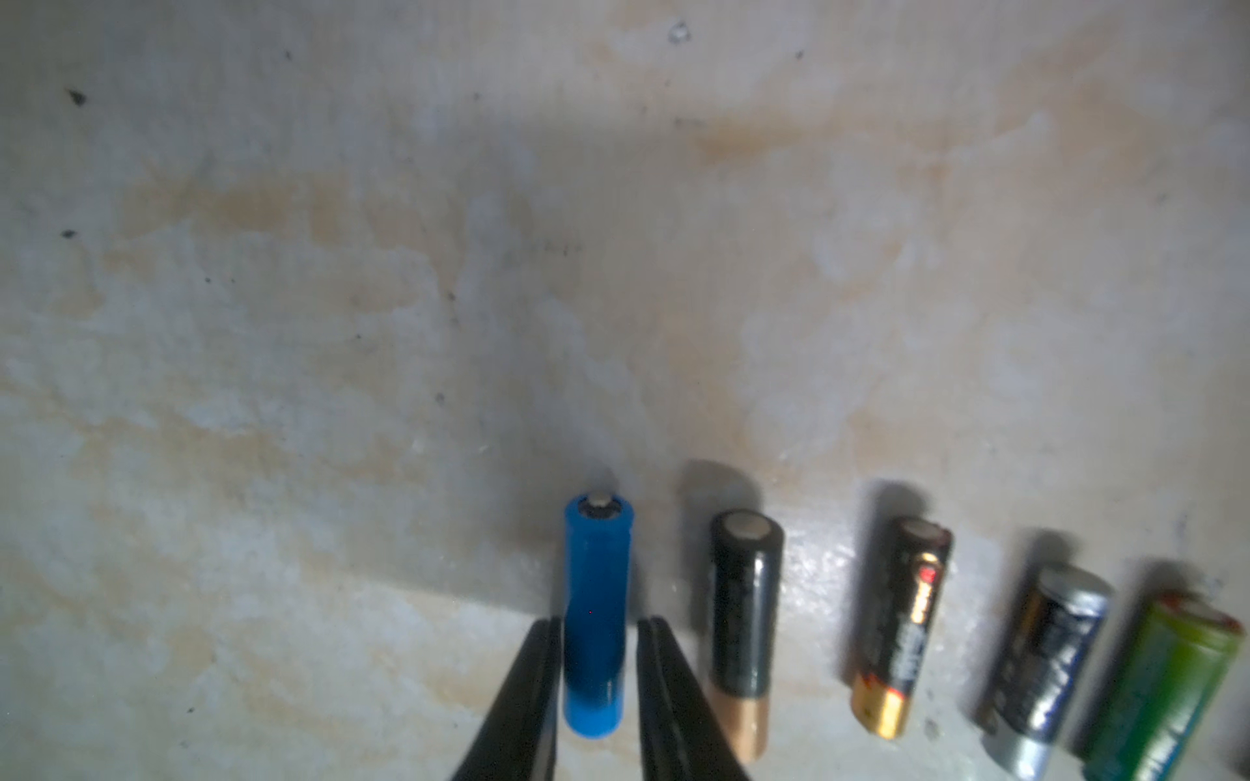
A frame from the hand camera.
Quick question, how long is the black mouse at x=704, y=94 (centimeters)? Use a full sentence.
The camera can't see the black mouse from here.
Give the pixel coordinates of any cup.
I can't see the cup here.
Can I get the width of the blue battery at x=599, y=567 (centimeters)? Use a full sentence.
A grasp on the blue battery at x=599, y=567 requires a jaw opening of about 1.3cm.
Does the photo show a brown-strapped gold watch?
No
